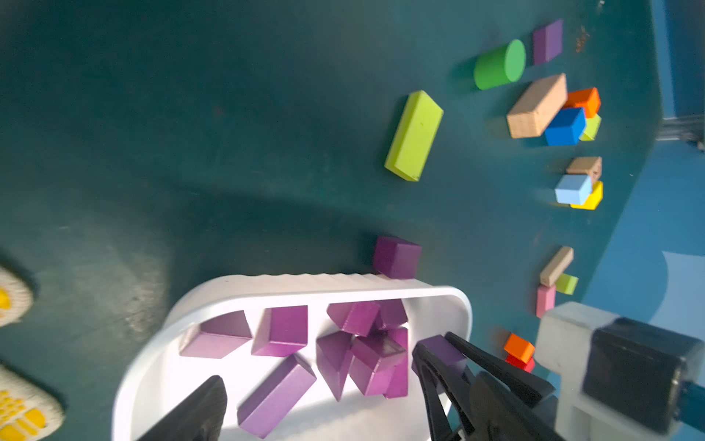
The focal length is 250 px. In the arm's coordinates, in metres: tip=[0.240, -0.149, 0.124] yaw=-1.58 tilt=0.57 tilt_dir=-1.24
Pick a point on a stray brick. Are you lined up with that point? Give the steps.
Stray brick: at (396, 257)
Going straight down, the gripper lands at: (271, 272)
Error right in the picture ≈ 0.095 m
Error up in the picture ≈ 0.003 m
Picture right, in the arm's axes = (cos(yaw), sin(yaw)) = (cos(-1.58), sin(-1.58)) = (-0.009, -1.000)
Picture up, in the arm's axes = (-sin(yaw), cos(yaw)) = (1.000, -0.009)
Move = error right × picture right + error up × picture up = 0.095 × (-0.009, -1.000) + 0.003 × (1.000, -0.009) = (0.002, -0.095) m
Goal = tip + move = (0.240, -0.149) + (0.002, -0.095) = (0.242, -0.244) m
Length of the move = √(0.002² + (-0.095)²) = 0.095 m
Lined up (within 0.02 m)? 0.095 ≥ 0.02, so no
